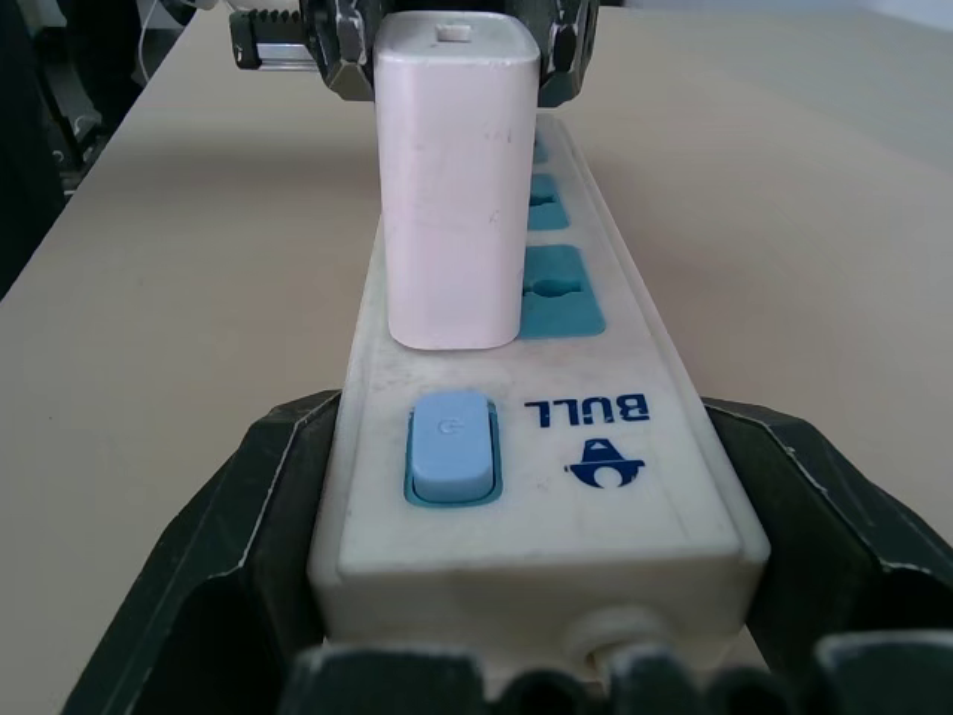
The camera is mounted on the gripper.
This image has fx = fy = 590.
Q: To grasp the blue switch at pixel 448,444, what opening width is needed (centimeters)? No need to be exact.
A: ~1cm.
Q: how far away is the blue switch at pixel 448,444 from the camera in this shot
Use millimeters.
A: ~77mm.
